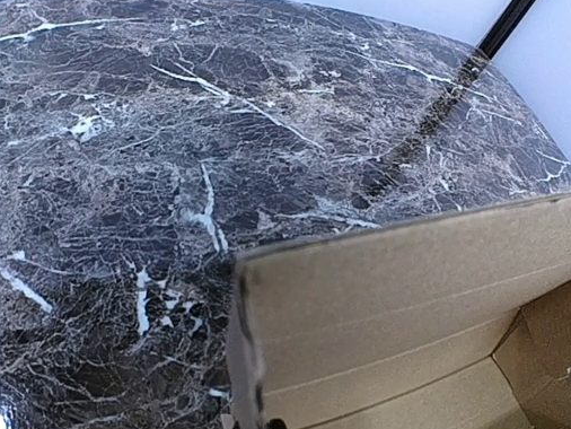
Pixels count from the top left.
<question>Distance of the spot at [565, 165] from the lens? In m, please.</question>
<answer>0.531</answer>
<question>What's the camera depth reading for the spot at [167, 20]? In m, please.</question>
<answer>0.365</answer>
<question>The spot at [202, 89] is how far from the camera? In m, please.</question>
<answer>0.318</answer>
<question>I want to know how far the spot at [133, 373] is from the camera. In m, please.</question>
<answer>0.182</answer>
